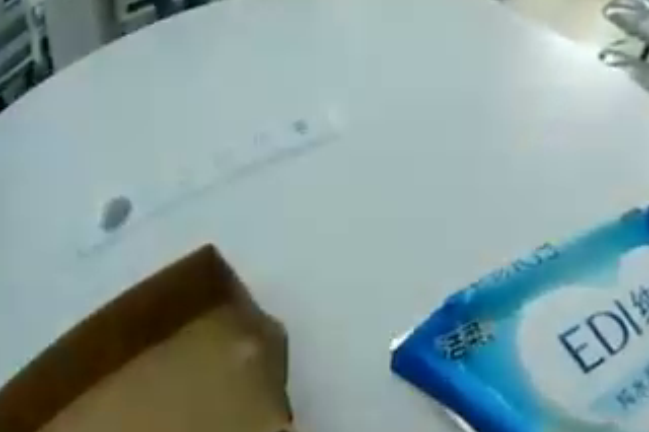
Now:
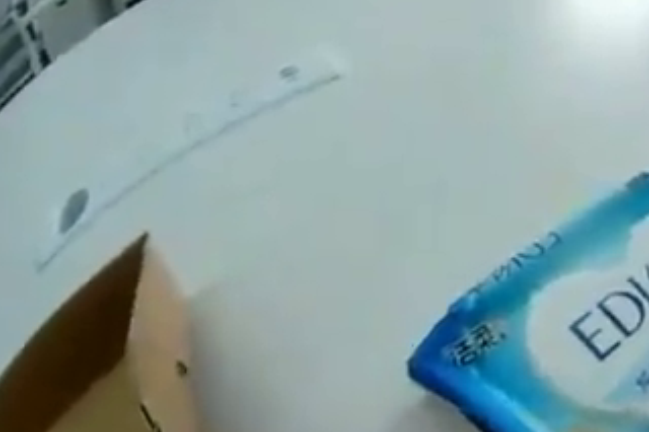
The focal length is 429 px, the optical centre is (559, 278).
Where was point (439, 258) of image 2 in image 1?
[411, 280]
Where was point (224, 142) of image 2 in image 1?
[250, 178]
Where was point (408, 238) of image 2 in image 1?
[391, 265]
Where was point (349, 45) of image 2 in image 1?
[348, 106]
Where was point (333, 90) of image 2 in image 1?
[336, 145]
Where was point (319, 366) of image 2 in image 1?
[327, 345]
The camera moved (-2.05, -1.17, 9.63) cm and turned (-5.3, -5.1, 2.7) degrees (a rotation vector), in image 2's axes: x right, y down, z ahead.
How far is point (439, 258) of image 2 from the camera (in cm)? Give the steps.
Match in image 1: (411, 280)
Lens distortion: too large to triangulate
Estimated depth ≈ 19.9 cm
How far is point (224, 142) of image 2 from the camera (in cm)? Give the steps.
Match in image 1: (250, 178)
Lens distortion: too large to triangulate
Estimated depth ≈ 21.0 cm
